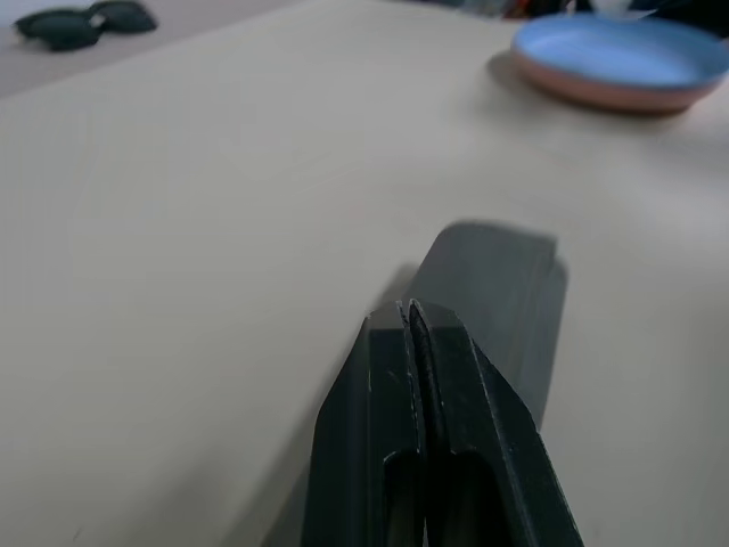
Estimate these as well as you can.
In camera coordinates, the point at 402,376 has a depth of 3 in.
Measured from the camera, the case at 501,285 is 6 in away.
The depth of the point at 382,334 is 3 in.
